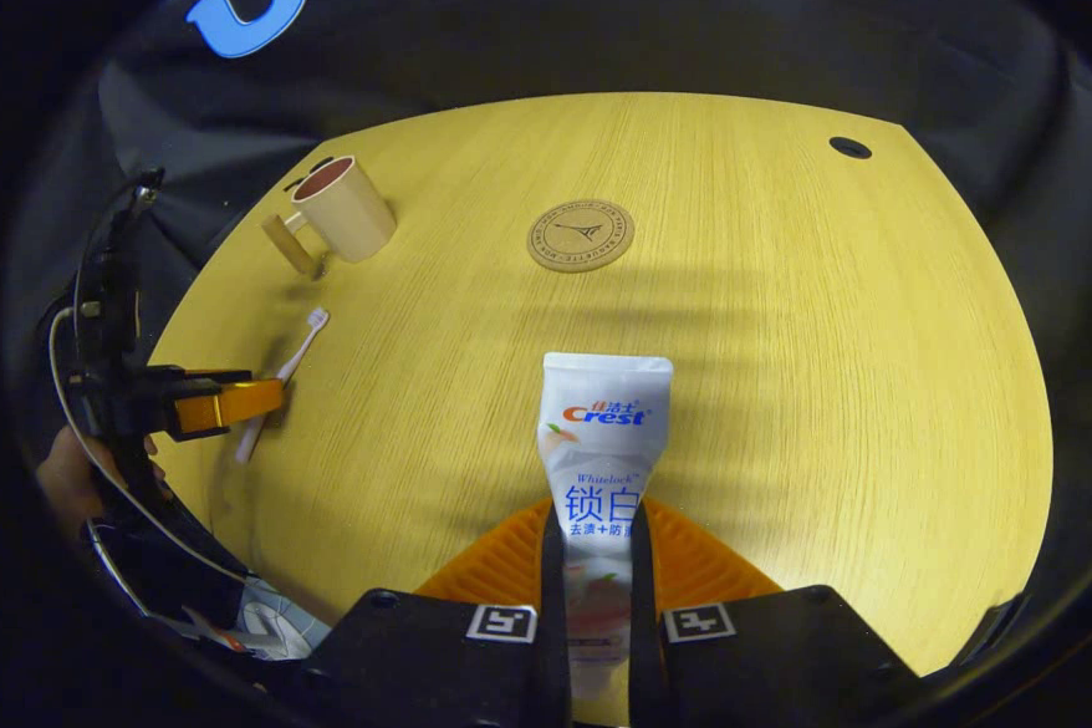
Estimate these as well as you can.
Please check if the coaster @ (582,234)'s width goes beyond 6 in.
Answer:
no
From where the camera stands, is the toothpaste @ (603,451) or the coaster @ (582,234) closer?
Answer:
the toothpaste
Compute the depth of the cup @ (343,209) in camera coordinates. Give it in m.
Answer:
about 0.329 m
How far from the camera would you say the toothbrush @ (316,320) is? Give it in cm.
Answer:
about 33.8 cm
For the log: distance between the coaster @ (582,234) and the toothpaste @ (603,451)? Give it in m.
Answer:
about 0.252 m
